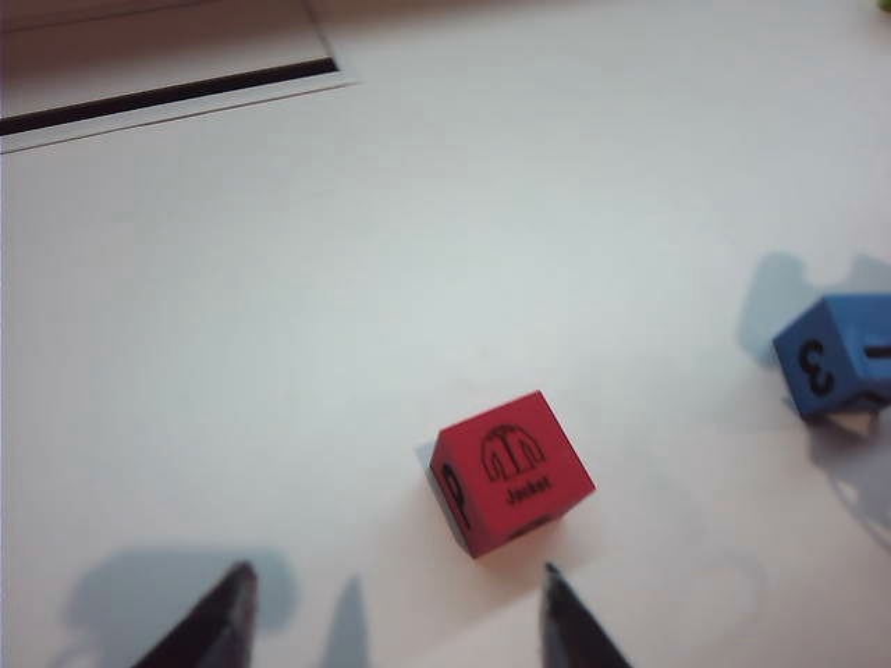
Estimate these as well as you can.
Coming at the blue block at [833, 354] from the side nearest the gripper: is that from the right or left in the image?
Left

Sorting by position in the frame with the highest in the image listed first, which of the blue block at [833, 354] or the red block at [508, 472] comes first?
The blue block

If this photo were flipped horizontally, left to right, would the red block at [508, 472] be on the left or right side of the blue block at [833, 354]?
Right

